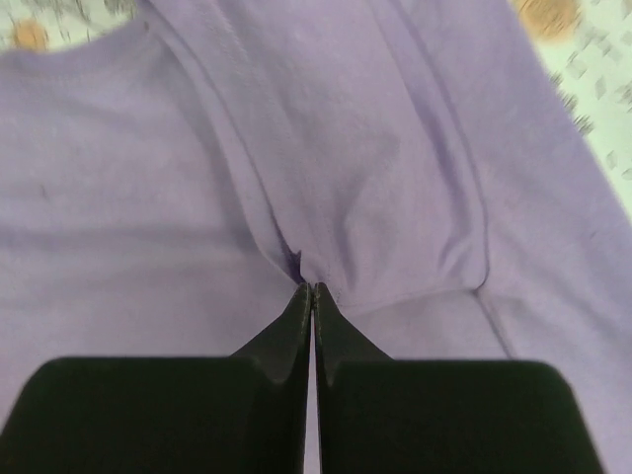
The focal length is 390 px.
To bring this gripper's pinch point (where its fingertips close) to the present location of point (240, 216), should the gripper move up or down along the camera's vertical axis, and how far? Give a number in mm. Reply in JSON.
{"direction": "up", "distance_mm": 32}

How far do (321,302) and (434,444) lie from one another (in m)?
0.09

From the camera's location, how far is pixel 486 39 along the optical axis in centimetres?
19.3

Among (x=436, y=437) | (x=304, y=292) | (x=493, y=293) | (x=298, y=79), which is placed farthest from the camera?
(x=493, y=293)

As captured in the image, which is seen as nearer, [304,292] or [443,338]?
[304,292]

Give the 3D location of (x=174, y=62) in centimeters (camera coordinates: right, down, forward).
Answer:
(-7.6, -9.6, 20.7)

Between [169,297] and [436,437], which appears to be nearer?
[436,437]

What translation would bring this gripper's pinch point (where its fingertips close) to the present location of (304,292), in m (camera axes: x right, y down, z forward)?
(-0.003, -0.002, -0.018)

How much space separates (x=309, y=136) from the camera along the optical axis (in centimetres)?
18.5

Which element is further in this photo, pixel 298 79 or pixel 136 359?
pixel 298 79

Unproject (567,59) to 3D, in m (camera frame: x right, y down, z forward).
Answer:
(0.126, -0.091, 0.193)

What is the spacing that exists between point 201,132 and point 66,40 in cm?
9.3

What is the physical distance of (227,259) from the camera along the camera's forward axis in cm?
21.2

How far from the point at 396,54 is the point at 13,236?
0.772 feet

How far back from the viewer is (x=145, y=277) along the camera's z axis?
21.7 cm

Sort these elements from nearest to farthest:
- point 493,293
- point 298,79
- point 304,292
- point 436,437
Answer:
point 436,437
point 304,292
point 298,79
point 493,293

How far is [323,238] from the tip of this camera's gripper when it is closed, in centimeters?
4.3

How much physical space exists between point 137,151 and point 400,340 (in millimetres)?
177

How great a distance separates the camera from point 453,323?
20.4 cm

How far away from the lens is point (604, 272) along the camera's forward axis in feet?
0.65

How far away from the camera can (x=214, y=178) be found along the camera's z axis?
0.21 m

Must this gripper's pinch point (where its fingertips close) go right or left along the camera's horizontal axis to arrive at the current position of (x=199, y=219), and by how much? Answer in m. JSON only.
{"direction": "left", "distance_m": 0.062}

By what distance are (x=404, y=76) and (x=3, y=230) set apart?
240 mm

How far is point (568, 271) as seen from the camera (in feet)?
0.65

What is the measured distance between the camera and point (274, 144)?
187mm

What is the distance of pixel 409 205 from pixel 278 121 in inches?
2.93

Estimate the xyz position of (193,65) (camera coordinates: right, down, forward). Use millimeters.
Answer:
(-62, -88, 193)
